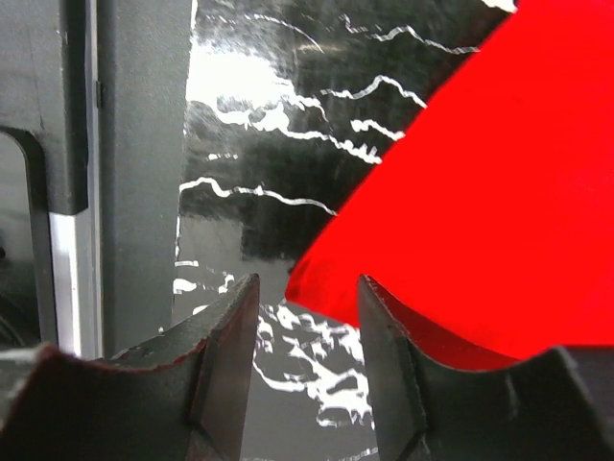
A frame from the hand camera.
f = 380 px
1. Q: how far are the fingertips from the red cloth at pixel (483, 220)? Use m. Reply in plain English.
About 0.079 metres.
